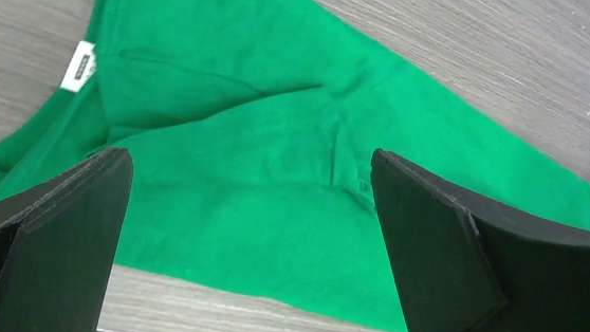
If every pixel's x were replaced by width minus x, which side would the white tag at 81,69 land on, left or right?
right

Where should a text box go to avoid covering the white tag at 81,69, right or left?
right

